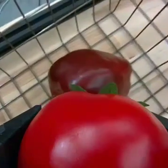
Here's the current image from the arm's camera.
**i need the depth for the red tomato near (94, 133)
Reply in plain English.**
0.057 m.

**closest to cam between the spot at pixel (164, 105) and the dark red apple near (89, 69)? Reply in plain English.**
The dark red apple near (89, 69), I think.

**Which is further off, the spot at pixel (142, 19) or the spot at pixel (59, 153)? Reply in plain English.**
I think the spot at pixel (142, 19).

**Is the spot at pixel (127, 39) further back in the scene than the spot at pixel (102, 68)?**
yep

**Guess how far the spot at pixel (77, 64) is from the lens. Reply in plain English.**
The depth is 0.138 m.

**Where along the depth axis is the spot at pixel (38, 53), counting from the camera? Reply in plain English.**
0.209 m or so.

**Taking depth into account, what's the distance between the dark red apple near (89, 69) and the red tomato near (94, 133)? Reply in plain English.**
approx 0.083 m

